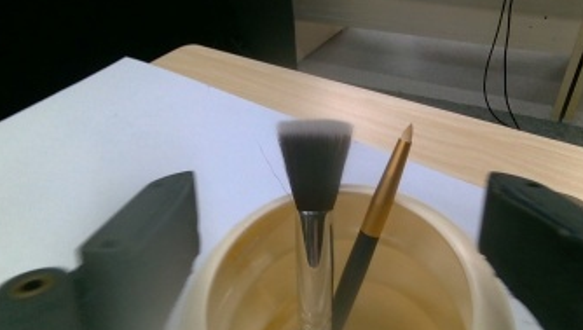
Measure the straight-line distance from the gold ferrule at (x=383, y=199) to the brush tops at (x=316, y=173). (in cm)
As the crow flies, the gold ferrule at (x=383, y=199) to the brush tops at (x=316, y=173) is 2.4 cm.
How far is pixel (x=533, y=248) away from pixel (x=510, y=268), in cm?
The actual distance between pixel (x=533, y=248) and pixel (x=510, y=268) is close to 1.5 cm.
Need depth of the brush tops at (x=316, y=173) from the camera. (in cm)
From where the picture was taken, the brush tops at (x=316, y=173) is about 12.5 cm away.
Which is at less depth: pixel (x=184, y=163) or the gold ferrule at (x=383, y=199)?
Between pixel (x=184, y=163) and the gold ferrule at (x=383, y=199), the one more in the foreground is the gold ferrule at (x=383, y=199).
